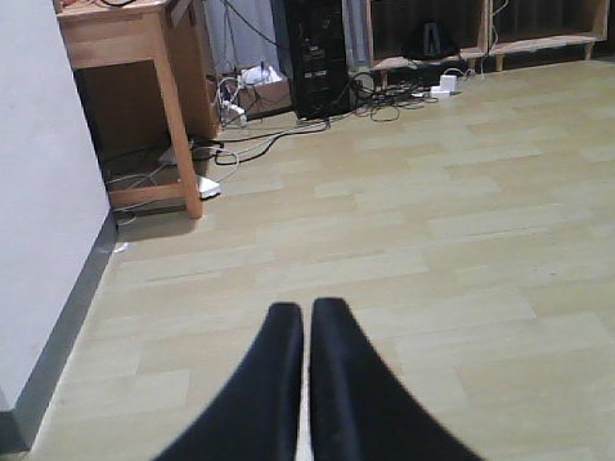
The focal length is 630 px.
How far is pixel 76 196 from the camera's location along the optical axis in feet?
5.879

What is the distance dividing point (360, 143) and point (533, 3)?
1.517 metres

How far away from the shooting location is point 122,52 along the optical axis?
189.1 centimetres

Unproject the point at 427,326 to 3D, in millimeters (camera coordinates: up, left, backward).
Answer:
(-228, -287, -1545)

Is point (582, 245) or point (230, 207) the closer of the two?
point (582, 245)

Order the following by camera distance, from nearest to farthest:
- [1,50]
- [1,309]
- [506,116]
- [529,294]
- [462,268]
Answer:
[1,309] < [1,50] < [529,294] < [462,268] < [506,116]

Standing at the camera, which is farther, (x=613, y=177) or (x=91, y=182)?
(x=613, y=177)

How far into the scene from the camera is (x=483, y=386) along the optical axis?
1.359 metres

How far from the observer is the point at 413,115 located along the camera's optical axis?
282.3cm

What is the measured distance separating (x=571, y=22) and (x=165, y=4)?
2.418 m

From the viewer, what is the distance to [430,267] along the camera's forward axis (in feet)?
5.777

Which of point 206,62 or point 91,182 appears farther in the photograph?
point 206,62

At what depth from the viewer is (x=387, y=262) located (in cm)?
181.2

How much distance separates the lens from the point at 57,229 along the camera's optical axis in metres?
1.624

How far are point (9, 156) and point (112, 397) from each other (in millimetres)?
581

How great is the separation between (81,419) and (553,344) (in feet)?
3.423

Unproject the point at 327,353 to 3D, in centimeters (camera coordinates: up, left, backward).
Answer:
(-1.8, -0.3, -9.7)

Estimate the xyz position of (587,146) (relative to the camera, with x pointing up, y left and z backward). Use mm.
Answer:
(310, -1025, -2332)

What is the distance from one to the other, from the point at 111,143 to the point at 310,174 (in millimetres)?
1010

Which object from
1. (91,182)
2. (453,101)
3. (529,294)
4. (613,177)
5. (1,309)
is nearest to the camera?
(1,309)

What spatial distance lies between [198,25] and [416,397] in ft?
6.351

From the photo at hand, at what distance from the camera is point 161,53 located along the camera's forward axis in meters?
1.898

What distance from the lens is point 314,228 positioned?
2028mm
